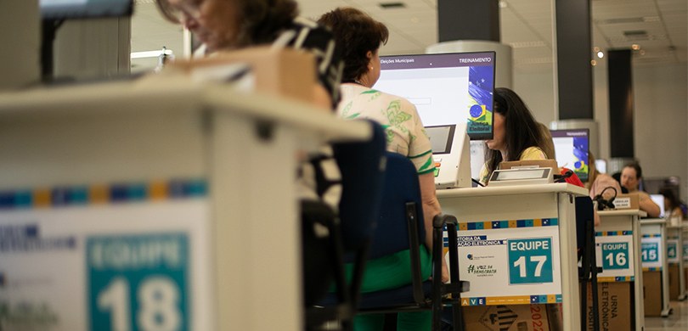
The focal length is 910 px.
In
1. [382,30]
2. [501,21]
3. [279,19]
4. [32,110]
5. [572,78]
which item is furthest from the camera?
[501,21]

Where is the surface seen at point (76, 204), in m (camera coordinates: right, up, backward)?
(-0.31, -0.04, -1.05)

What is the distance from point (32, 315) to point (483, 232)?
2263mm

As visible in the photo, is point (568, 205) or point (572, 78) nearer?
point (568, 205)

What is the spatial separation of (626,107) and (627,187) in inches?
248

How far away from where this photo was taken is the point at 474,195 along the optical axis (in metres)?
3.16

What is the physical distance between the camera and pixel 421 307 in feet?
8.01

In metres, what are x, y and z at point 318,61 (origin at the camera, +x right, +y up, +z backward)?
(-0.05, 0.19, -1.62)

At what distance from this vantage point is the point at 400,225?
92.8 inches

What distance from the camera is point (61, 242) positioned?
3.50ft

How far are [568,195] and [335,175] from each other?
5.77 ft

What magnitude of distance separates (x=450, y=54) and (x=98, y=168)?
2959 millimetres

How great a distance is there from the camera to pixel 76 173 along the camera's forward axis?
1052 millimetres

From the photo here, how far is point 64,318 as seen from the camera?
106 centimetres

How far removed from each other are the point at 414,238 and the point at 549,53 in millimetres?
14170

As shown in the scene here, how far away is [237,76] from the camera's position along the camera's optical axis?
3.84 ft

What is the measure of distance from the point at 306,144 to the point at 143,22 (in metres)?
11.1

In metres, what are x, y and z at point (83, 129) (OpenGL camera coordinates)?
(-0.30, 0.04, -1.04)

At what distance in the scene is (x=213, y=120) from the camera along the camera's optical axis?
0.96 m

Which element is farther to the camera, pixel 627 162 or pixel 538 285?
pixel 627 162

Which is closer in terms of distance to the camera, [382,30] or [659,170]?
[382,30]

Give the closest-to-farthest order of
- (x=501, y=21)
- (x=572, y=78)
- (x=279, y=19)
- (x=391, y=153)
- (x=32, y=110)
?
(x=32, y=110) < (x=279, y=19) < (x=391, y=153) < (x=572, y=78) < (x=501, y=21)

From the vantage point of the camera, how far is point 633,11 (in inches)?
507
